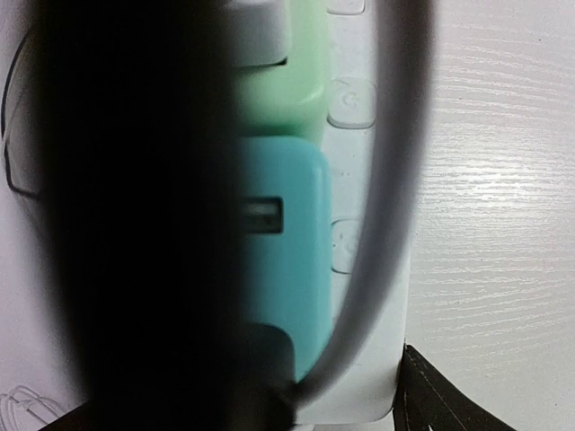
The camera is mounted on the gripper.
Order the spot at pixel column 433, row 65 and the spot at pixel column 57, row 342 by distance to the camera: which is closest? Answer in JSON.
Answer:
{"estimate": "spot at pixel column 433, row 65"}
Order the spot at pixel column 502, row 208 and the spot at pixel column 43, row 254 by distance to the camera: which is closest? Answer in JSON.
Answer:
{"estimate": "spot at pixel column 502, row 208"}
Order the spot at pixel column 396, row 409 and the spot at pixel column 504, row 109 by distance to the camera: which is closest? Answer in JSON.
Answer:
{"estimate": "spot at pixel column 396, row 409"}
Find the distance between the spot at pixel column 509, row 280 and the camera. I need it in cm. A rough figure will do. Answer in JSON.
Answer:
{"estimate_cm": 10}
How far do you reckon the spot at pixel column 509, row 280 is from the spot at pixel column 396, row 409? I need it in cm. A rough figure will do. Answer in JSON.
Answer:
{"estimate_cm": 7}
